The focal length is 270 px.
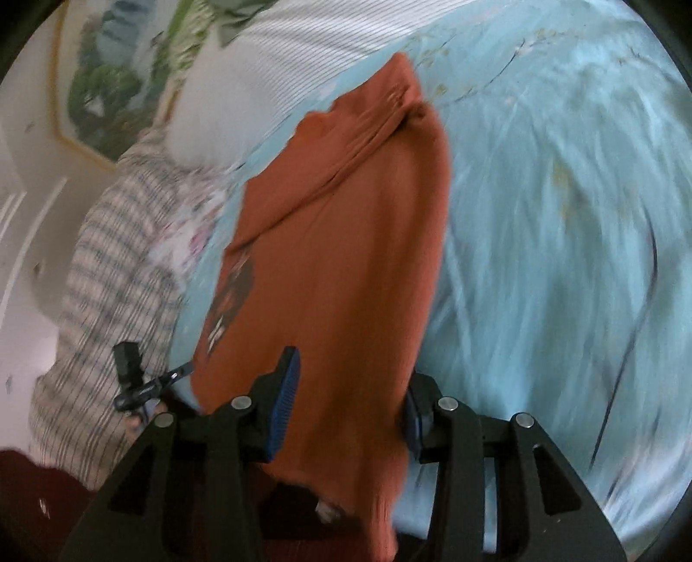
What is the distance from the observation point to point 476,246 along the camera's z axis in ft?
0.418

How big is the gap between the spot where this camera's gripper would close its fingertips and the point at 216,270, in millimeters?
520

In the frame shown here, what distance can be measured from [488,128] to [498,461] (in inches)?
7.93

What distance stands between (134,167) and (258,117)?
537 mm

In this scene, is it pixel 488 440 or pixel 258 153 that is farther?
pixel 258 153

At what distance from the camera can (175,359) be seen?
54.2 cm

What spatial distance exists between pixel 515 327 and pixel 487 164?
0.106 meters

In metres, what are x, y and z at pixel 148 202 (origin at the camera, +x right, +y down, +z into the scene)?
(-0.662, -0.289, 0.702)

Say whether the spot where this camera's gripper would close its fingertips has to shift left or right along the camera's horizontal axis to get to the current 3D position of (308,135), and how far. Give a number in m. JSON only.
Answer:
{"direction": "left", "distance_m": 0.065}

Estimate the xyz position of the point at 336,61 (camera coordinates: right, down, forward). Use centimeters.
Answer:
(-1.4, -51.1, 44.4)

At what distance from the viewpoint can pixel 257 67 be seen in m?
0.467

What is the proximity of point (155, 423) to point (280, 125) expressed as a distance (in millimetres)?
706

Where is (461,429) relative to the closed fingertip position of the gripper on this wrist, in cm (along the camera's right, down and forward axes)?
(3.4, 0.5, -6.4)

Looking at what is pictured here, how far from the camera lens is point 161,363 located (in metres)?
0.571

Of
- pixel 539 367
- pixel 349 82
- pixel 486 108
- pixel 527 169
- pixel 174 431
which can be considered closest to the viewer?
pixel 174 431

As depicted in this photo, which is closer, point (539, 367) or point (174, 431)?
point (174, 431)

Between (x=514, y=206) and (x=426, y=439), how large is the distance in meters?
0.120

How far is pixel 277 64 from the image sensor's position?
469 mm

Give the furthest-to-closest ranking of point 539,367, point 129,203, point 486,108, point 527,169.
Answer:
1. point 129,203
2. point 486,108
3. point 527,169
4. point 539,367

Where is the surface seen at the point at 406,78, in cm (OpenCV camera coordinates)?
(8.2, -26.9, 25.8)

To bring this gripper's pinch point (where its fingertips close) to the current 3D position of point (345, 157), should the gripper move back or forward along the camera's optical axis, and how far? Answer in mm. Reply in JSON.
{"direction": "forward", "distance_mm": 158}

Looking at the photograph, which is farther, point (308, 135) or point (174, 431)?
point (308, 135)

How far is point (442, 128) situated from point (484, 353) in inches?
6.50

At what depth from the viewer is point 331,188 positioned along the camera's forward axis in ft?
0.964

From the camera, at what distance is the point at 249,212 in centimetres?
46.5

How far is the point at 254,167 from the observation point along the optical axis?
67.6 centimetres

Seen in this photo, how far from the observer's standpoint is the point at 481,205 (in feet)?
0.438
